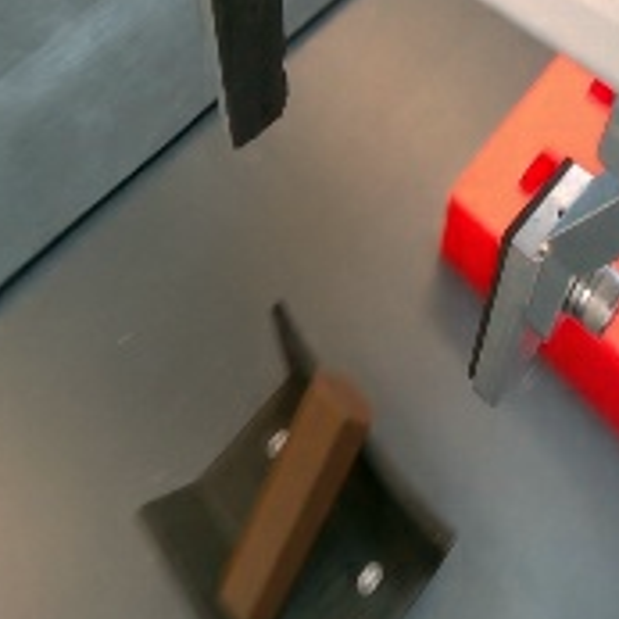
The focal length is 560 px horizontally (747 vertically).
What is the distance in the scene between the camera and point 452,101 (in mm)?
407

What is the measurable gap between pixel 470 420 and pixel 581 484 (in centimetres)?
6.7

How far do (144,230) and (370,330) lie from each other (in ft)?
0.541

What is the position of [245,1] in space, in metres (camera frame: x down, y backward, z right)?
(-0.056, -0.138, -0.015)

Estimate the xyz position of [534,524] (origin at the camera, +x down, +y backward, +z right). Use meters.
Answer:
(0.090, -0.301, 0.125)

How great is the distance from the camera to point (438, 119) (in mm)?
402

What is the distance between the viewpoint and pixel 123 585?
0.312m

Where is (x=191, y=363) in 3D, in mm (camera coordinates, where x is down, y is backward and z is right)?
(26, -354, -74)

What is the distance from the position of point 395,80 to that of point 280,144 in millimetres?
94

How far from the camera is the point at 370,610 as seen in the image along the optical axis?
28.8 centimetres

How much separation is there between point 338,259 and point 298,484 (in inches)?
5.78

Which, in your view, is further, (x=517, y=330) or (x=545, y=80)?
(x=545, y=80)

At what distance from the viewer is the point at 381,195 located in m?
0.384

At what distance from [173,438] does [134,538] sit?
0.048 meters

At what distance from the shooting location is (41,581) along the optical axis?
0.317m

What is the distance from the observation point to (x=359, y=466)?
0.971ft

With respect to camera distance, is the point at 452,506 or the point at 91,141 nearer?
the point at 452,506

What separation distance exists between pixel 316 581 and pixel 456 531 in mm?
80

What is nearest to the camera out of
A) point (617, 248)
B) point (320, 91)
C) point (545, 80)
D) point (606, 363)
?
point (617, 248)

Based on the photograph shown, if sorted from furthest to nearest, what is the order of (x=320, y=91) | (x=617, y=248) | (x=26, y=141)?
(x=320, y=91)
(x=26, y=141)
(x=617, y=248)

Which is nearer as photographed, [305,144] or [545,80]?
[545,80]

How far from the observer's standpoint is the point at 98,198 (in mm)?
395

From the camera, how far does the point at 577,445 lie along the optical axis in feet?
1.028
